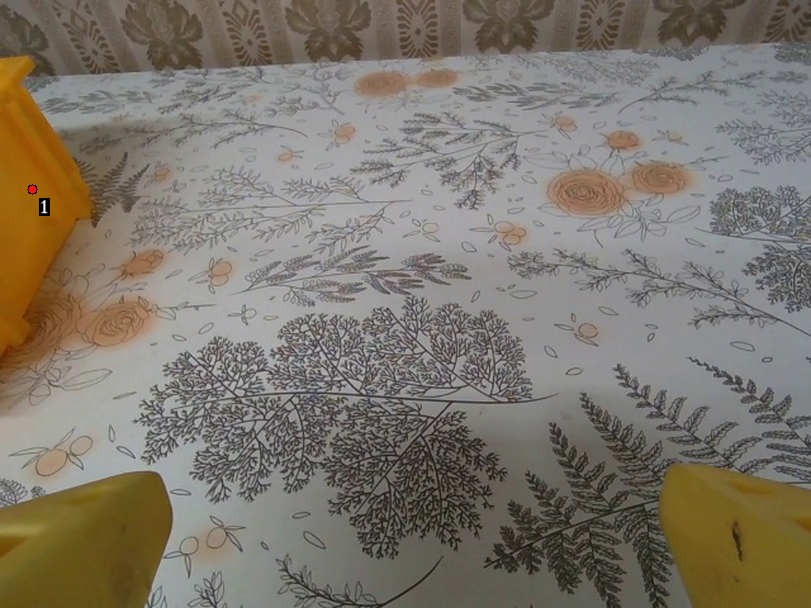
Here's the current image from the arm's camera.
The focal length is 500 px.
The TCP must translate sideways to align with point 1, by 18.3 centimeters left.
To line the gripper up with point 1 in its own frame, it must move 2.2 centimeters up.
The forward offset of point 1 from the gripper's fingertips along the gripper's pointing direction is 17.0 centimeters.
